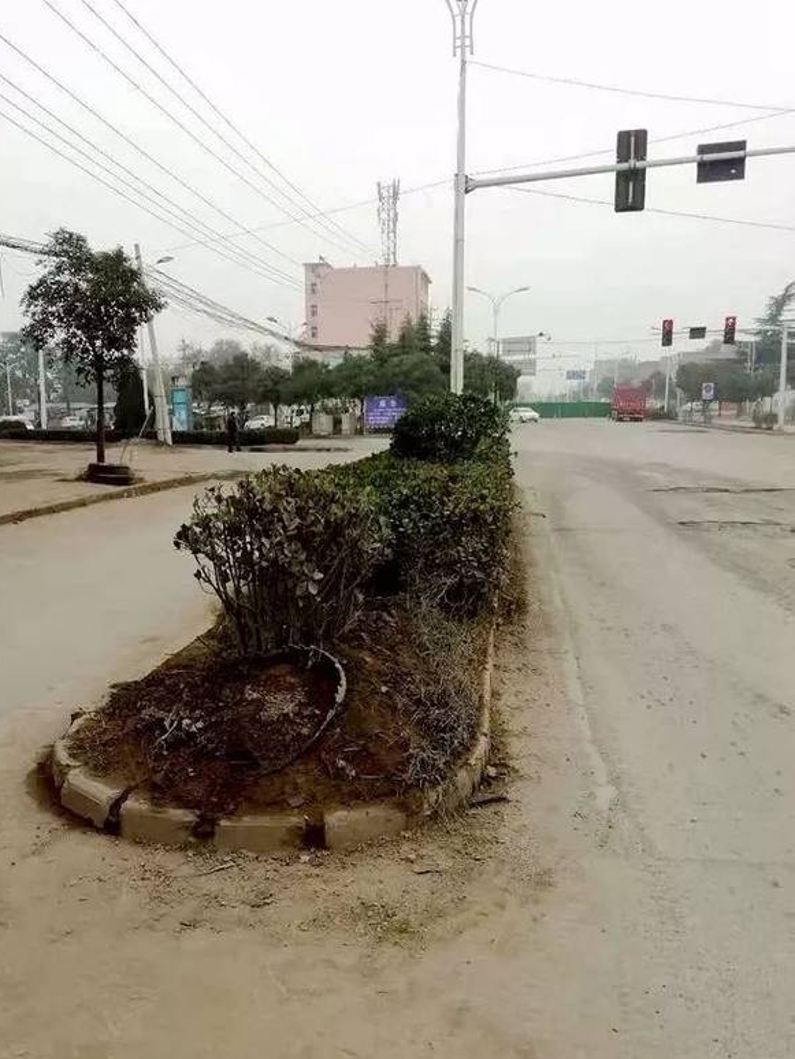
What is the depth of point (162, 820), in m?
3.504
